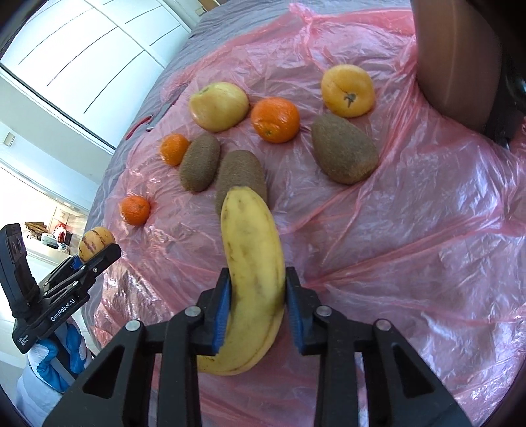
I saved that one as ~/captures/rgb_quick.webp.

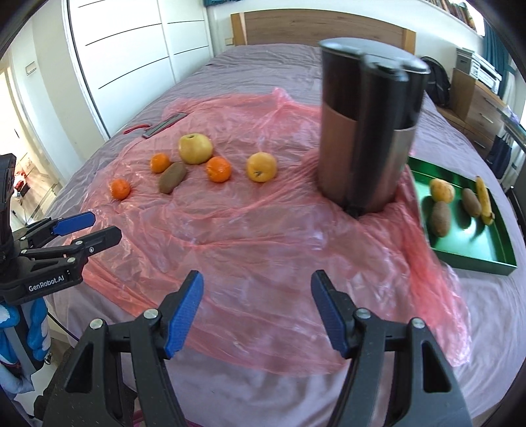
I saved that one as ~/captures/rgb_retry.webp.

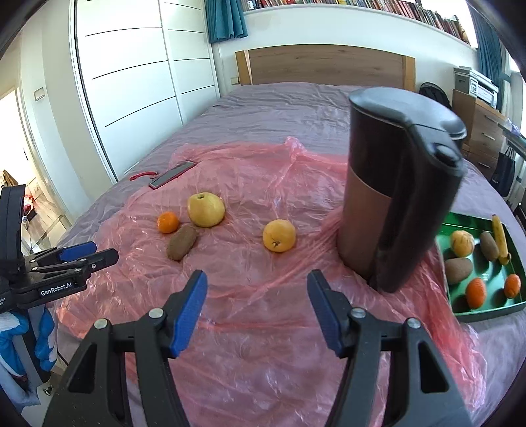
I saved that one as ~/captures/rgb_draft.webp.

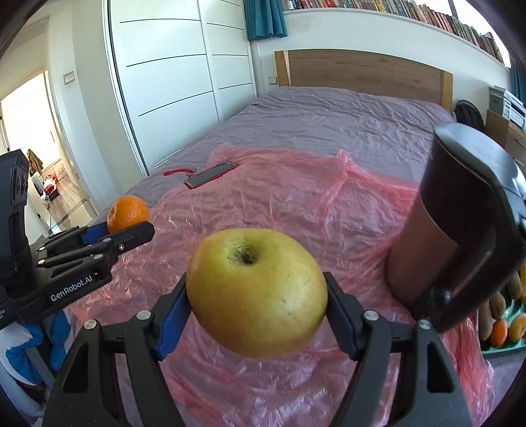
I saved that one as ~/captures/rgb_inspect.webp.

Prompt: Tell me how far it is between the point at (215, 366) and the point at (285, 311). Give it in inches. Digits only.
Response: 7.5

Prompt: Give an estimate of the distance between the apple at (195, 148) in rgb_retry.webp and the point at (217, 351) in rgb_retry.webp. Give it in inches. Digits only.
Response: 13.5

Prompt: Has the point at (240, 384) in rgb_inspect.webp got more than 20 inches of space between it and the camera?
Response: No.

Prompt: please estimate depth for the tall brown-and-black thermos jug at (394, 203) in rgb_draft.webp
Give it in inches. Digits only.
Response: 6.0

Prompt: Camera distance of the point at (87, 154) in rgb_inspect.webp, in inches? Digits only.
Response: 38.7

